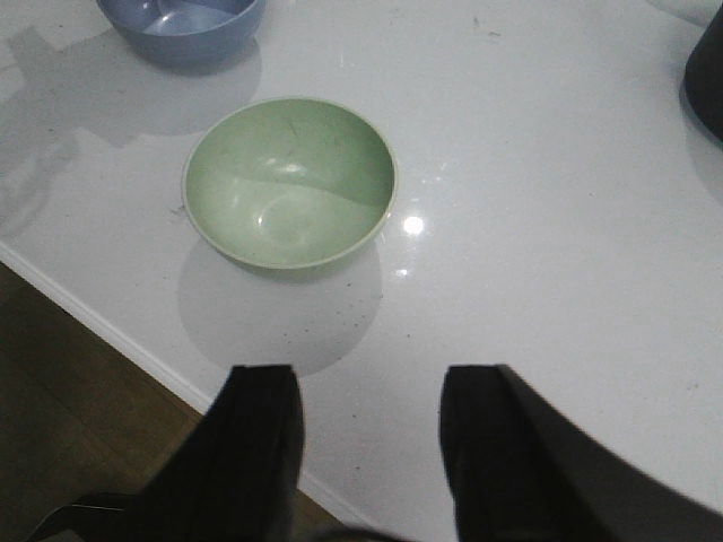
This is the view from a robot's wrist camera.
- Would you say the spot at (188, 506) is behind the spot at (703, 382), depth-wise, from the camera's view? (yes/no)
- no
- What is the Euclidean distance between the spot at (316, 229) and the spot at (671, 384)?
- around 247mm
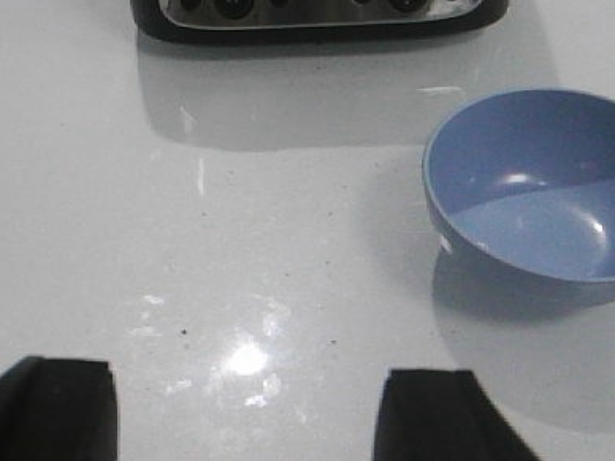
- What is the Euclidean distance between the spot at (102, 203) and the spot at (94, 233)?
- around 24mm
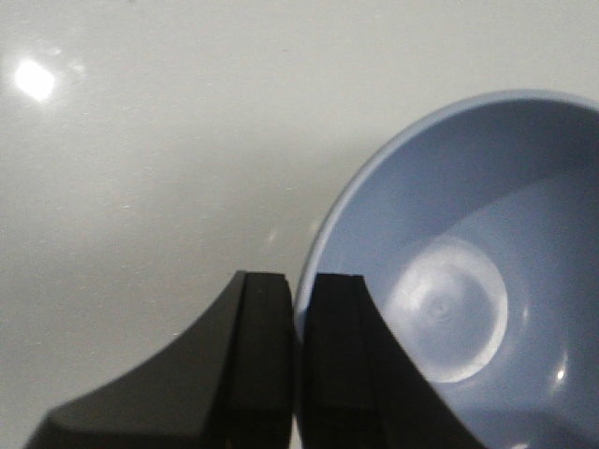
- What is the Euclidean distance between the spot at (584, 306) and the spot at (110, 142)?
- around 230mm
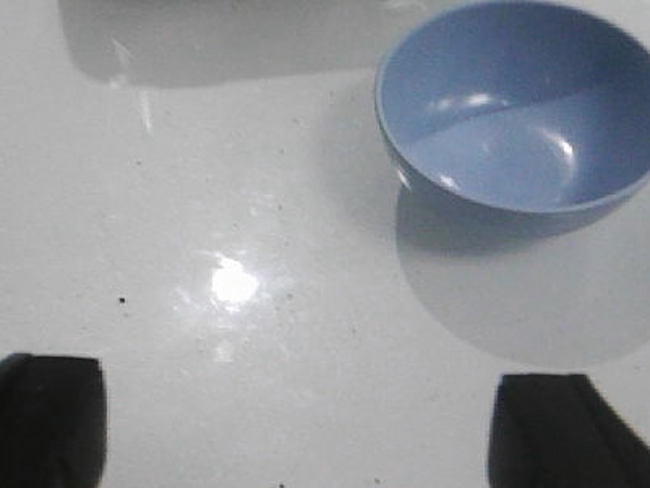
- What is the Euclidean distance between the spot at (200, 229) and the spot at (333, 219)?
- around 66mm
